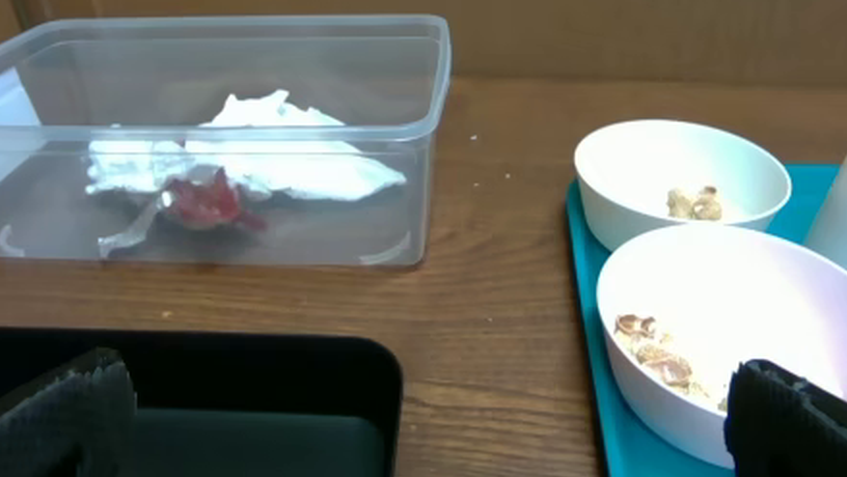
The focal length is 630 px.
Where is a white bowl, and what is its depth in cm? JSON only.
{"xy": [647, 157], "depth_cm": 42.4}
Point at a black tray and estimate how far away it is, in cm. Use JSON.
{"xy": [269, 410], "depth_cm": 28.2}
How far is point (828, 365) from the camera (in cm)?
27.5
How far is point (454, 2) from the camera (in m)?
0.582
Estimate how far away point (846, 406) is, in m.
0.075
